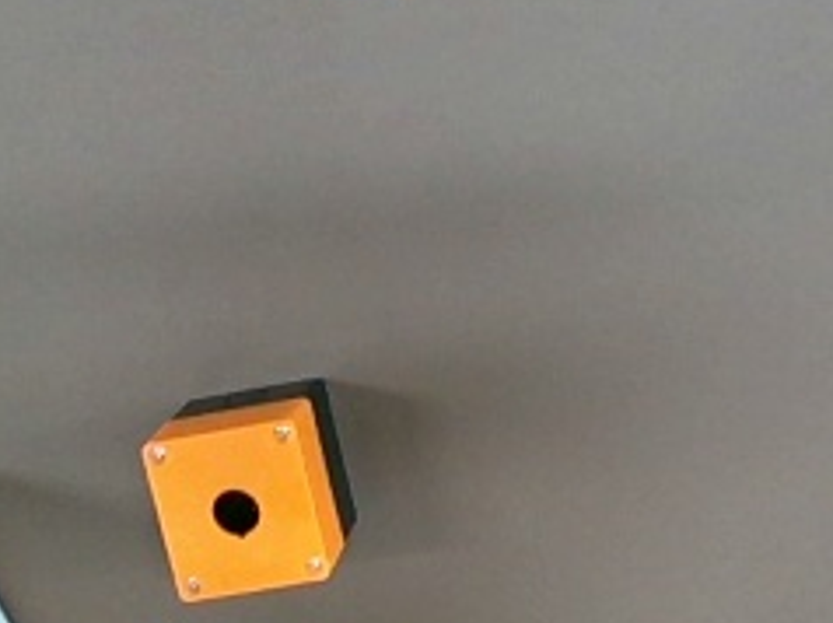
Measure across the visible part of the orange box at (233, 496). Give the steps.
Physical size ~ 8.7 cm
Edges: (158, 513), (346, 471)
Size in pixels = sqrt((346 - 158)**2 + (513 - 471)**2) = 193 px
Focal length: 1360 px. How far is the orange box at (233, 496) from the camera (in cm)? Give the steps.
Depth = focal length * physical size / size in pixels = 1360 * 8.7 / 193 = 61.3 cm
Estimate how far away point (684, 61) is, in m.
0.63
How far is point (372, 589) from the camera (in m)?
0.68
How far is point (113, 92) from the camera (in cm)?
64.5
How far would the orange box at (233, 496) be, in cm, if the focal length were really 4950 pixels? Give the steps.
Depth = focal length * physical size / size in pixels = 4950 * 8.7 / 193 = 223.1 cm
